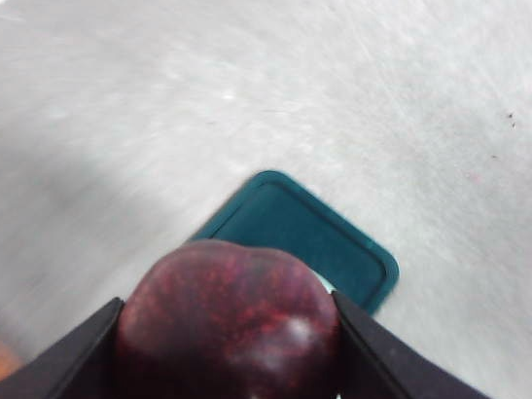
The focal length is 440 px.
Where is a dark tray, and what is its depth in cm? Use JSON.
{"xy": [299, 224], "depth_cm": 41.1}
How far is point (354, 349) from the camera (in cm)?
9.5
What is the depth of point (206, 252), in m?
0.106
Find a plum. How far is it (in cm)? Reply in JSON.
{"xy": [230, 341], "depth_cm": 8.8}
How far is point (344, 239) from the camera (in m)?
0.407
